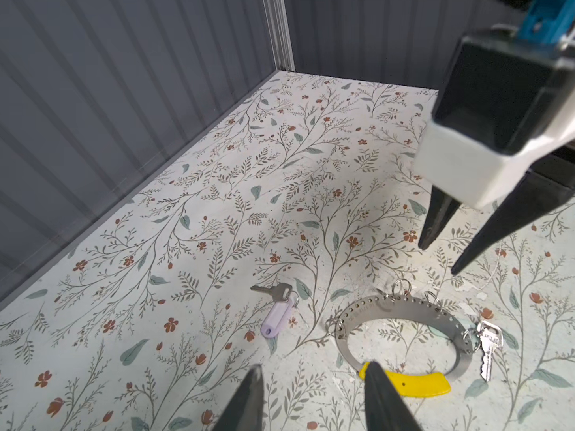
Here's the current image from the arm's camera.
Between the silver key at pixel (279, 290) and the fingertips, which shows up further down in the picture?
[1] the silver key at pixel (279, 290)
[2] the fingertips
2
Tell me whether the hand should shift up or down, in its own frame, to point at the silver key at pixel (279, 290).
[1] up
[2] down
2
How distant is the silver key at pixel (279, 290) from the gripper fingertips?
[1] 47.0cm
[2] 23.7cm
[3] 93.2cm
2
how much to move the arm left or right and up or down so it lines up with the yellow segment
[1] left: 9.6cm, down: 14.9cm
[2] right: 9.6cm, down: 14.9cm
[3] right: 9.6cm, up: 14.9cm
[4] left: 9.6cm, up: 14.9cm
2
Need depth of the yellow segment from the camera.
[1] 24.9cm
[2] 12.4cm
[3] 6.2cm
1
